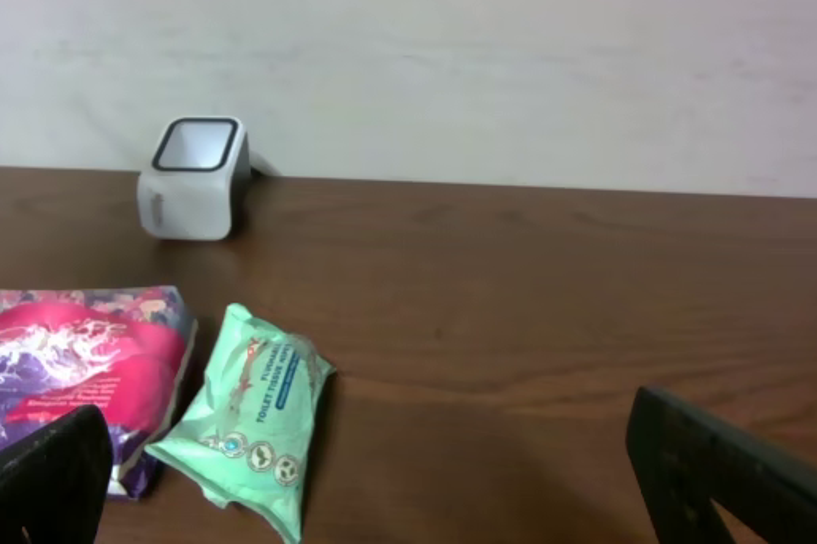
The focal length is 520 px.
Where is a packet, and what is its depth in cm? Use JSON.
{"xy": [237, 443], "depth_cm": 24.3}
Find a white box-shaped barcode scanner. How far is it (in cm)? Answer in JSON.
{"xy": [191, 189], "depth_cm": 45.9}
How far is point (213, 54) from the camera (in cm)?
54.9
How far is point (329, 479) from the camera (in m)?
0.269
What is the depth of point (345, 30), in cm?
52.0
